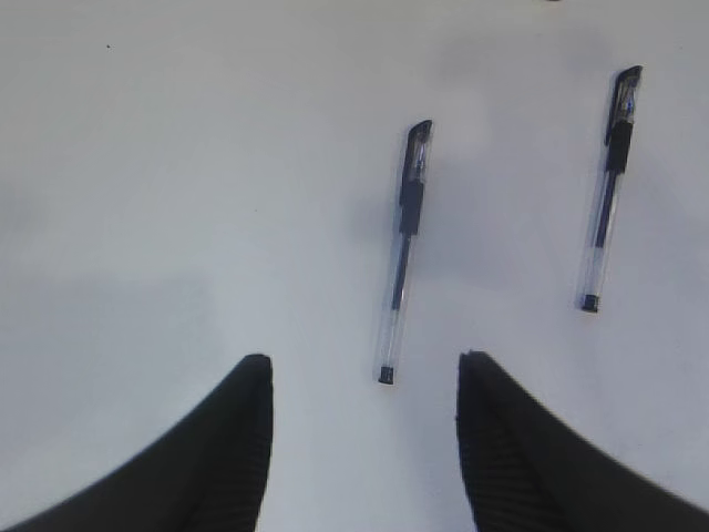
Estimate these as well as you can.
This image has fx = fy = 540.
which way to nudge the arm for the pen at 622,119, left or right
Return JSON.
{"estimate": "right"}
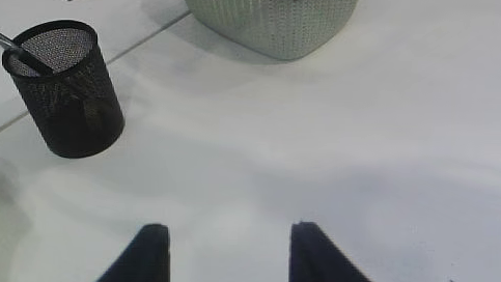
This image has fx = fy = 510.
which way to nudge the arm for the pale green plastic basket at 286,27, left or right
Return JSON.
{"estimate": "right"}
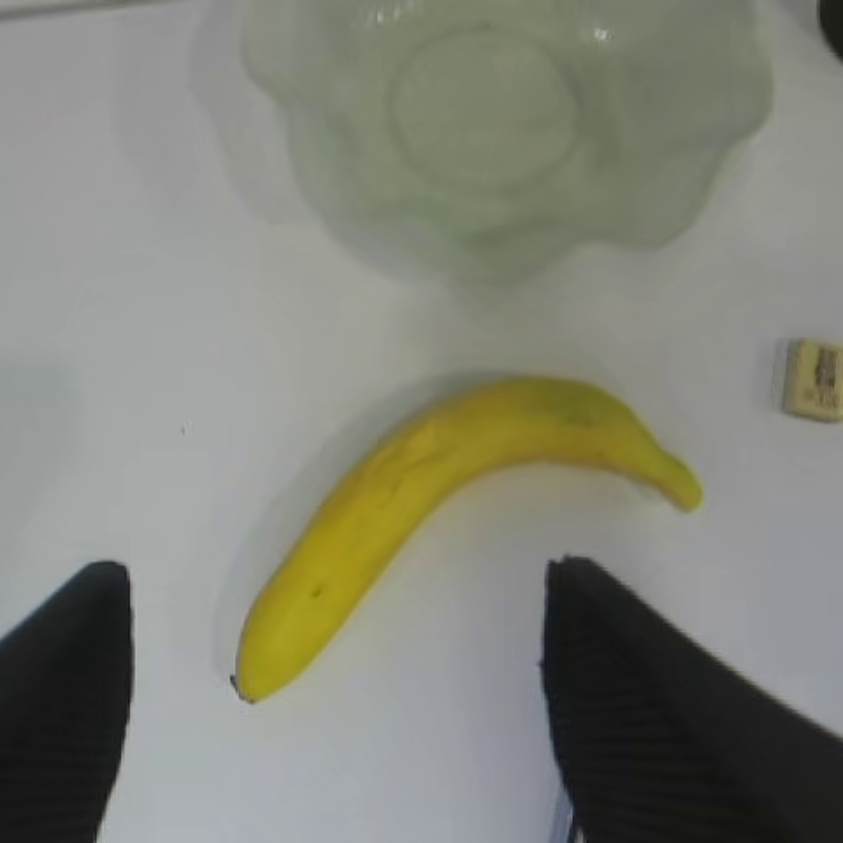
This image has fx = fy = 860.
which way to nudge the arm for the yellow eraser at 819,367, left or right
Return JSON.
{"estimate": "right"}
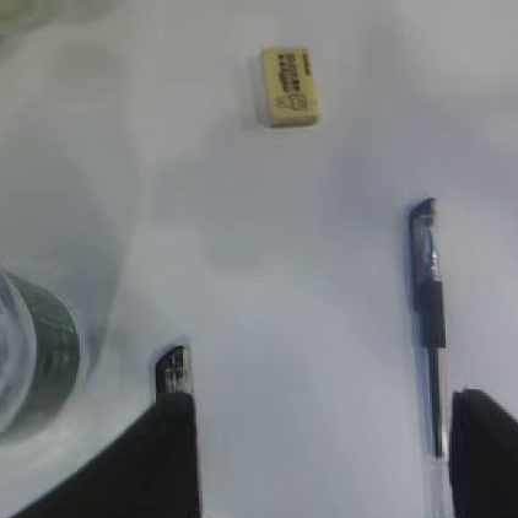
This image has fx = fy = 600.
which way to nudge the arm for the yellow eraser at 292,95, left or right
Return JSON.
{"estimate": "left"}
